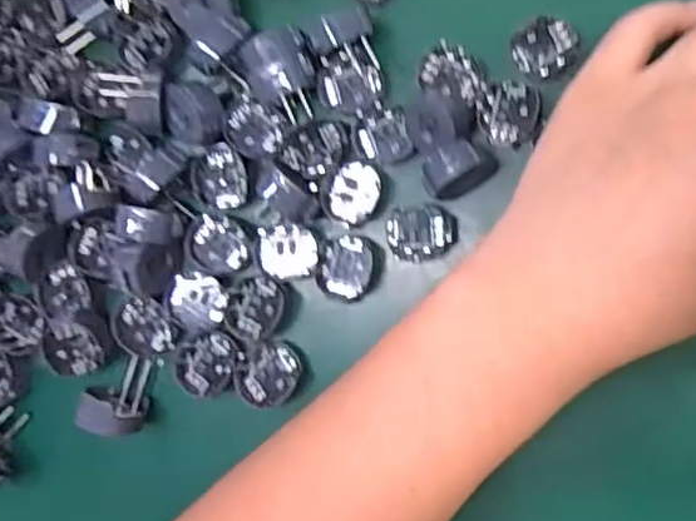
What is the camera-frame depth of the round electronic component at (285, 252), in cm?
33.0
